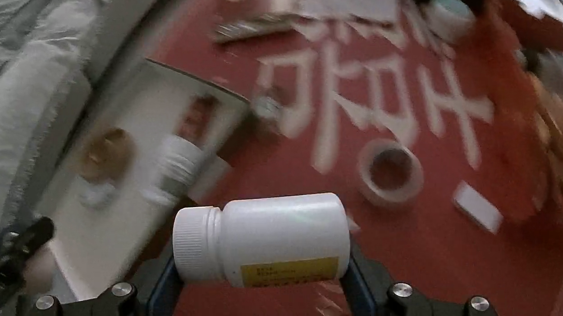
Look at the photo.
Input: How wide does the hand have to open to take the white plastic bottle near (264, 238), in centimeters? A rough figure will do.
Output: The estimated width of the white plastic bottle near (264, 238) is 3 cm.
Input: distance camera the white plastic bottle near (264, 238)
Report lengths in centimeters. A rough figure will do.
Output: The camera sees the white plastic bottle near (264, 238) at a depth of 9 cm.
